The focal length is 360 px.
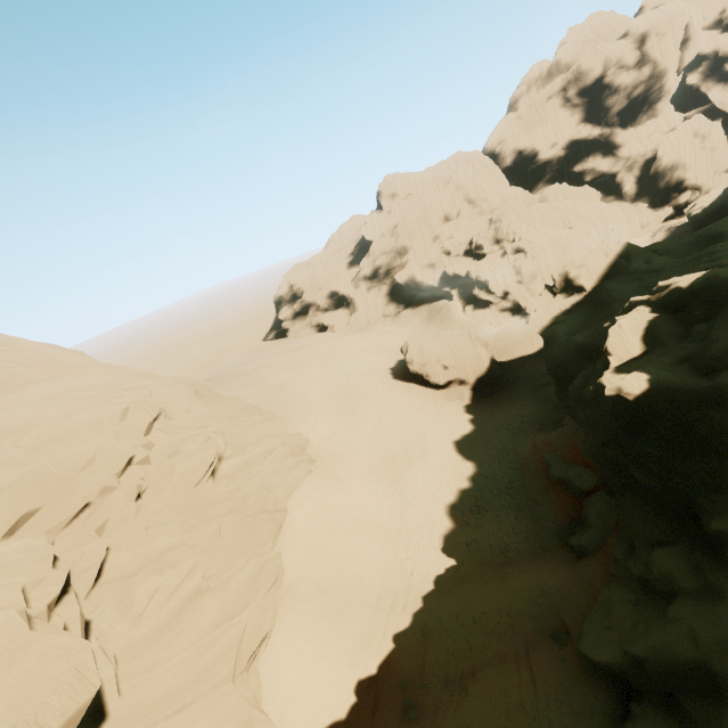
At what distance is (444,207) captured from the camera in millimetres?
72898

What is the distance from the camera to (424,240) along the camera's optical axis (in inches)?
2876

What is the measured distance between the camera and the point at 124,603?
11165 millimetres

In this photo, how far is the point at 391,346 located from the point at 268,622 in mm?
41525

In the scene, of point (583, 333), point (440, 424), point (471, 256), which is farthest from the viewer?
point (471, 256)

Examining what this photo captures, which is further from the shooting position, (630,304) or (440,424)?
(440,424)

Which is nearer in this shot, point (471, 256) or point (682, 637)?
point (682, 637)

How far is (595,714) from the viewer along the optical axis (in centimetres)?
1092

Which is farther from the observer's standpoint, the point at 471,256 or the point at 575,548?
the point at 471,256

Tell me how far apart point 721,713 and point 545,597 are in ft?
21.8

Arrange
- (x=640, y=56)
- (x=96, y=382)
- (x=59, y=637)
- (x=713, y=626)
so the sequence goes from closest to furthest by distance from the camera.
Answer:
1. (x=59, y=637)
2. (x=713, y=626)
3. (x=96, y=382)
4. (x=640, y=56)

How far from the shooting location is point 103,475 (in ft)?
43.4

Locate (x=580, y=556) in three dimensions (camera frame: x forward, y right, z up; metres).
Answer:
(16.92, 10.06, -8.93)

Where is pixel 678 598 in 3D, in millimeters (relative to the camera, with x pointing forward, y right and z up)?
(11056, 9549, -7115)

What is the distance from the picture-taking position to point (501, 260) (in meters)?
54.8

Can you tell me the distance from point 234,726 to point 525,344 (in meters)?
42.9

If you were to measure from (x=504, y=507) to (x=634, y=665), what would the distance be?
11.9 m

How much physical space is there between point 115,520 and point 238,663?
667cm

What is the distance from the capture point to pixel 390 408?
3403 cm

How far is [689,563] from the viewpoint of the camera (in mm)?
11521

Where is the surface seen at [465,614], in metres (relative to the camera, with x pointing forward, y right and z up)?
(15.98, 4.45, -10.97)

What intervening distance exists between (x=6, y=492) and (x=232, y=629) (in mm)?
8105

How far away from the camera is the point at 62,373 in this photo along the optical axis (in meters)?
22.9
